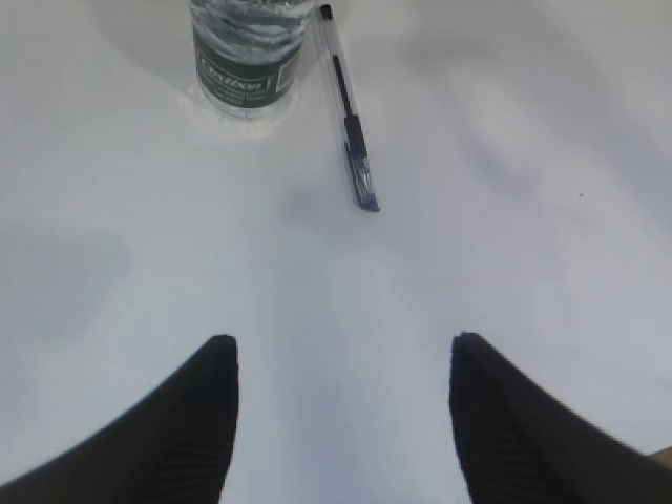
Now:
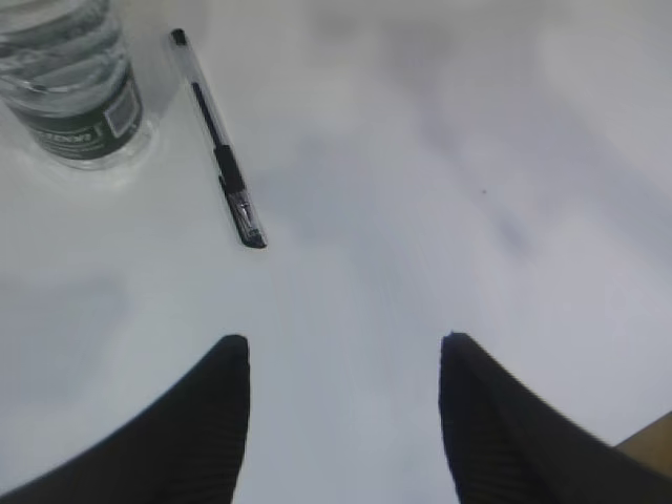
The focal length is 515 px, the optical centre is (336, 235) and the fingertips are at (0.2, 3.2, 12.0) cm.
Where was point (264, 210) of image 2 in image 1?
[380, 178]
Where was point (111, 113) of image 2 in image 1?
[283, 70]
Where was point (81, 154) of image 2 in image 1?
[243, 102]
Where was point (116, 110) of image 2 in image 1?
[285, 68]
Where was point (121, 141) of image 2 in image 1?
[275, 97]
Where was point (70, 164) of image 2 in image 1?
[227, 109]
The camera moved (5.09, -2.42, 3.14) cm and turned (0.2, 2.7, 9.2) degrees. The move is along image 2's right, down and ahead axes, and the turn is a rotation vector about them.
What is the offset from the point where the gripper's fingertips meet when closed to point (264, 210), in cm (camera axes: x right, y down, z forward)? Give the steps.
In image 1: (380, 178)
Lens distortion: small
Without the rotation = (380, 178) rotated by (-0.2, -2.7, -9.2) degrees = (346, 176)
Disparity in x = 346 − 264 = 82 px
Pixels from centre = 346 − 336 = 10 px
Depth = (focal length × move right − pixels from centre × move ahead) ÷ disparity = (515 × 5.09 − 10 × 3.14) ÷ 82 = (2621.35 − 31.4) ÷ 82 = 2589.95 ÷ 82 = 31.6 cm
Right of the camera = (x − centre x) × depth ÷ focal length = (264 − 336) × 31.6 ÷ 515 = -4.4 cm
Down from the camera = (y − centre y) × depth ÷ focal length = (210 − 235) × 31.6 ÷ 515 = -1.5 cm
Offset = (right, down, depth) − fingertips = (-4.4, -1.5, 31.6) − (0.2, 3.2, 12.0) = (-4.6, -4.7, 19.6) cm
Between the fingers? no
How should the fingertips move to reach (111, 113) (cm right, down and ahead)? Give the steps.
In image 1: (283, 70)
Lens distortion: small
Without the rotation = (283, 70) rotated by (-0.2, -2.7, -9.2) degrees = (233, 83)
Disparity in x = 233 − 111 = 122 px
Pixels from centre = 233 − 336 = -103 px
Depth = (focal length × move right − pixels from centre × move ahead) ÷ disparity = (515 × 5.09 − (-103) × 3.14) ÷ 122 = (2621.35 − (-323.42)) ÷ 122 = 2944.77 ÷ 122 = 24.1 cm
Right of the camera ≈ -10.4 cm
Down from the camera ≈ -5.6 cm
Offset = (right, down, depth) − fingertips = (-10.4, -5.6, 24.1) − (0.2, 3.2, 12.0) = (-10.6, -8.8, 12.1) cm
Between the fingers? no
